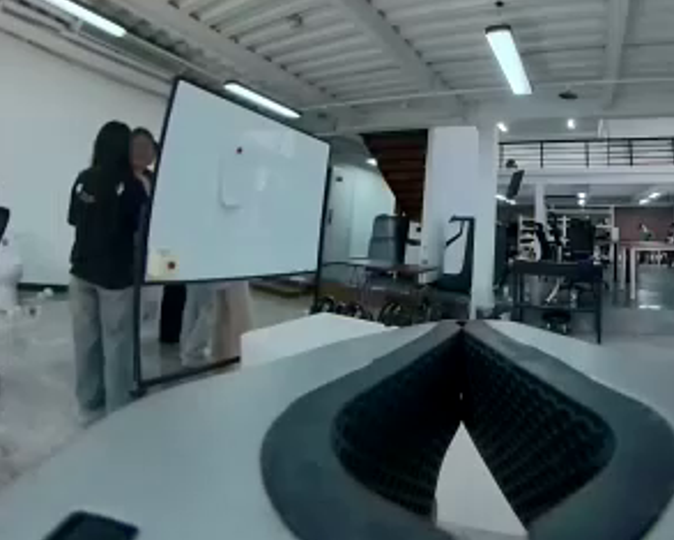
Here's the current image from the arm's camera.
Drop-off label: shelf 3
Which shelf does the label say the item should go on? Shelf 3
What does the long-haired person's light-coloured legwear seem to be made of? It seems to be made of denim.
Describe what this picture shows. A gripper with two dark, textured fingers is in the foreground of a large open workspace, where people stand by a whiteboard on a stand and desks and chairs fill the background.
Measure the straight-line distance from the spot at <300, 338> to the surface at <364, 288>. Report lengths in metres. 3.31 m
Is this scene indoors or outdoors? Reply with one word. Indoors
